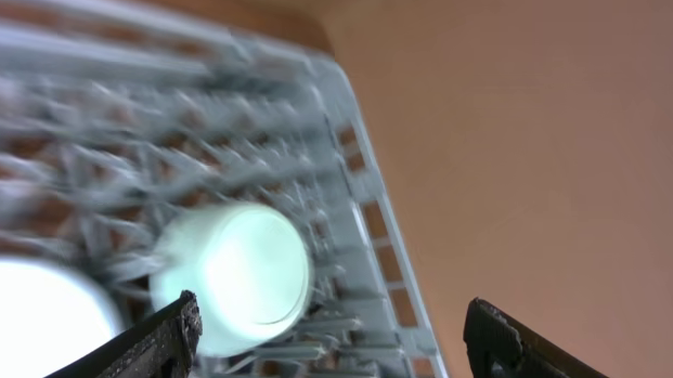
From this vantage point, how far off is the rack @ (237, 133), in m? Leave out the unit.
0.373

Which is closest to the camera between point (332, 281) and point (419, 24)?
point (332, 281)

Tell me if point (357, 119) is beyond 0.9 m from the camera. (Y/N)
N.

Of point (328, 50) and point (615, 142), which one is farther from the camera?
point (328, 50)

How far away from the viewer does point (127, 138) sit, in m? Leave out the unit.
0.286

Depth to point (595, 90), please. Use m. Leave out the unit.
0.426

How much distance lies between point (328, 50) and the rack @ (237, 133), point to point, in m? Leave out the unit.
0.310

